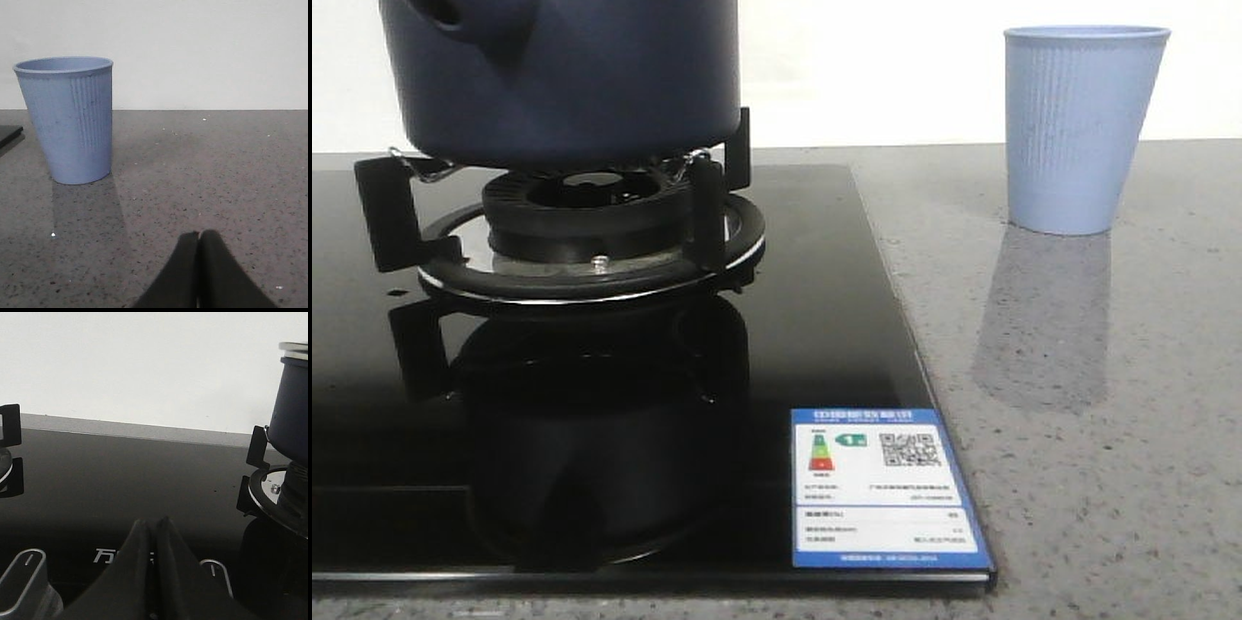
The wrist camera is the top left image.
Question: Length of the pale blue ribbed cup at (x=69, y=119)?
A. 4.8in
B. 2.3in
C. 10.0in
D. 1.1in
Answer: A

